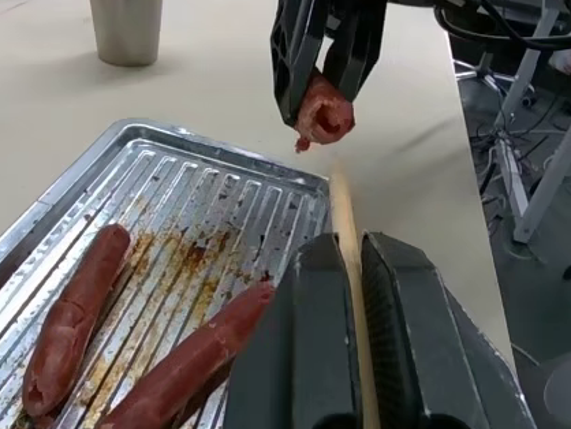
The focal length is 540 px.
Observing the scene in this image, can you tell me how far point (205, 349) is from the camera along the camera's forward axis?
19.9 cm

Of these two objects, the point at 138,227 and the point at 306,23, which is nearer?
the point at 306,23

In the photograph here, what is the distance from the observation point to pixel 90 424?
0.608 ft

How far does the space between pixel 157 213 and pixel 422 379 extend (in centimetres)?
23.6

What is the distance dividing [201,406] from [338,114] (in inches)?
4.59

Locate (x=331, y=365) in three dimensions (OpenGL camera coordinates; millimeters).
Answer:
(5, -18, -62)

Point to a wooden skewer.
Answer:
(347, 258)

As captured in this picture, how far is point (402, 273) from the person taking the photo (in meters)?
0.075

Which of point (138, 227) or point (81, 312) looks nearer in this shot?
point (81, 312)

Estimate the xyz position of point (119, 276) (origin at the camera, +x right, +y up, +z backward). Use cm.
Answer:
(-7.4, -2.8, -24.5)

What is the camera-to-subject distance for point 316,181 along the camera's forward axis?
32.1 centimetres

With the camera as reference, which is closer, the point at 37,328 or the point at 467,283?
the point at 37,328

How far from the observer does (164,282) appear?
9.66 inches

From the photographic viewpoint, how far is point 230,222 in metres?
0.285

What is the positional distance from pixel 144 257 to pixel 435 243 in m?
0.163

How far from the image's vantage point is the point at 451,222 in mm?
330

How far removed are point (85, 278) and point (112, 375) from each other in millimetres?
42

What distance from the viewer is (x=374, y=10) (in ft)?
0.713
